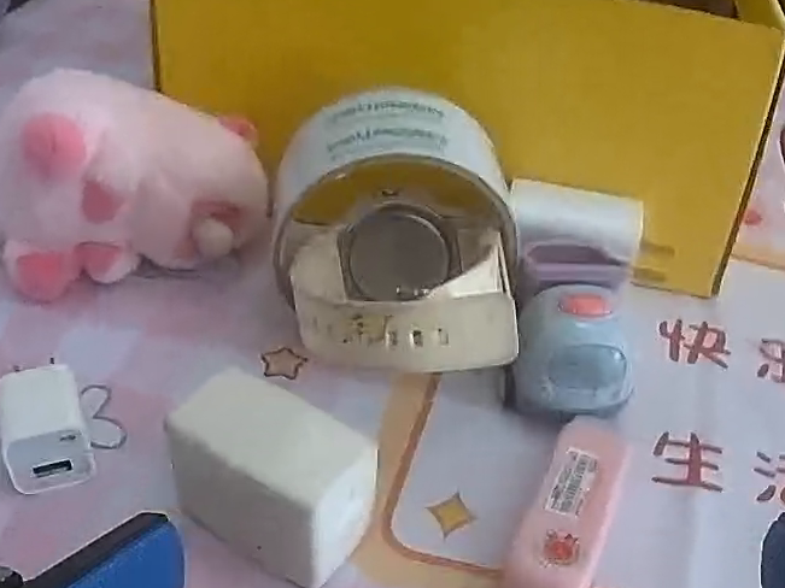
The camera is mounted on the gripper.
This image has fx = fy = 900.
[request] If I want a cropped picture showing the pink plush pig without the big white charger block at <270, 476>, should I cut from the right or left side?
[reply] right
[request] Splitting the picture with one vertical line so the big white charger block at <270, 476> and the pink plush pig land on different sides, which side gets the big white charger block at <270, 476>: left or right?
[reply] right
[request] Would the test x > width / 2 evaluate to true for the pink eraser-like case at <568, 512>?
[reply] yes
